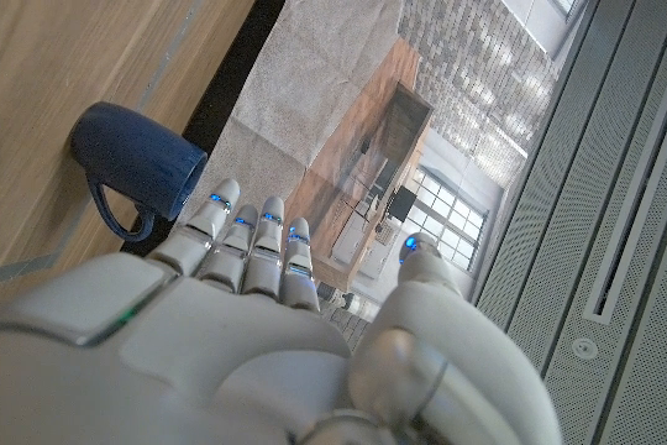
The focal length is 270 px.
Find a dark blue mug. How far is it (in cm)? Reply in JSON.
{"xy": [137, 158], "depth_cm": 26.4}
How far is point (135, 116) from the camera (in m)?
0.275
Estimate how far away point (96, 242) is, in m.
0.436
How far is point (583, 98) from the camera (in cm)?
152.8
